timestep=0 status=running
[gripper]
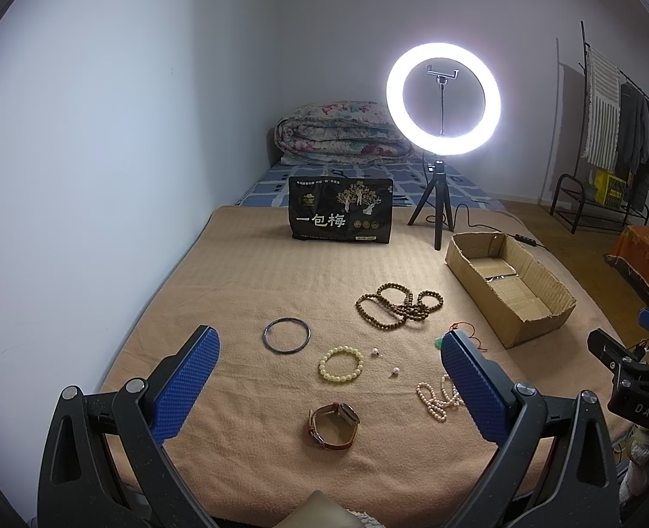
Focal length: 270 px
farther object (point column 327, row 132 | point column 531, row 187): Point column 531, row 187
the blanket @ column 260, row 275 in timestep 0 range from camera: 519 mm
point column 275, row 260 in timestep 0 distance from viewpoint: 562 mm
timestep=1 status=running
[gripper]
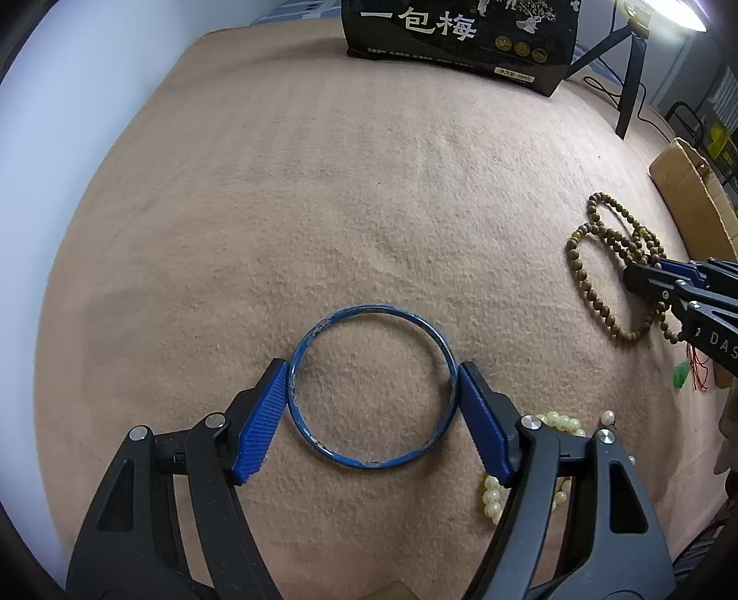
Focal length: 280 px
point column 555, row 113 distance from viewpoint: 197 mm
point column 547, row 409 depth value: 108 mm
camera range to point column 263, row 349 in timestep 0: 372 mm
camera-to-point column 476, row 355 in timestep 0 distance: 83 mm
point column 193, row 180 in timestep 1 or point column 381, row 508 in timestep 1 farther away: Point column 193, row 180 in timestep 1
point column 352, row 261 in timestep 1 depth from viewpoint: 132 mm
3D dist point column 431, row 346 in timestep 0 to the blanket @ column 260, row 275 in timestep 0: 338 mm
